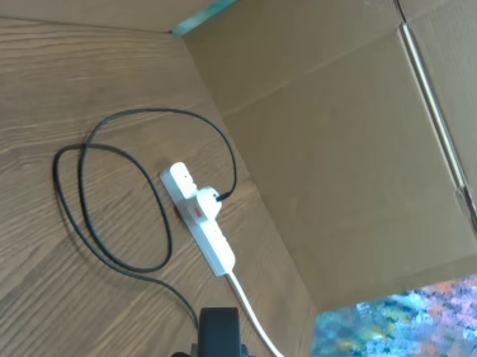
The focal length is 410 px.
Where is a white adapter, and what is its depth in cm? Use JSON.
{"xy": [198, 204], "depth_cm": 66.0}
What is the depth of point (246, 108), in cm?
99.5
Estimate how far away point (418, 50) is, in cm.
84.2
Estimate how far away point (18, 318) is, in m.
0.379
